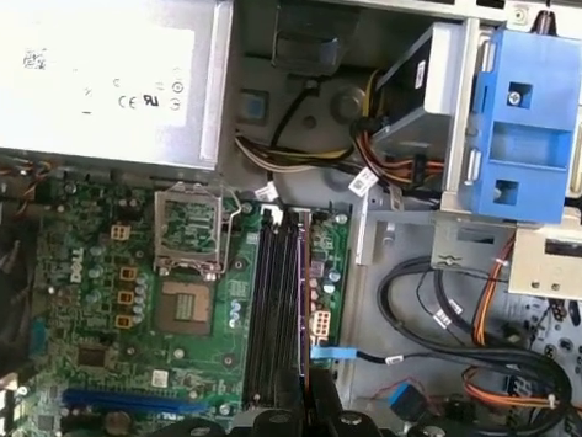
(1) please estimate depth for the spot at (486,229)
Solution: 33.8 centimeters
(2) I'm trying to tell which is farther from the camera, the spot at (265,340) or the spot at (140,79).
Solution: the spot at (265,340)
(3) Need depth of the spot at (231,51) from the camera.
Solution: 23.5 centimeters
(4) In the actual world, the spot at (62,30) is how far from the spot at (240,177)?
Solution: 17.9 centimeters
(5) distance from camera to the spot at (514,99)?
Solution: 22.7 centimeters
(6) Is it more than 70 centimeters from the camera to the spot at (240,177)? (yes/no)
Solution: no
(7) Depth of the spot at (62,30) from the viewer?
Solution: 21.8 centimeters
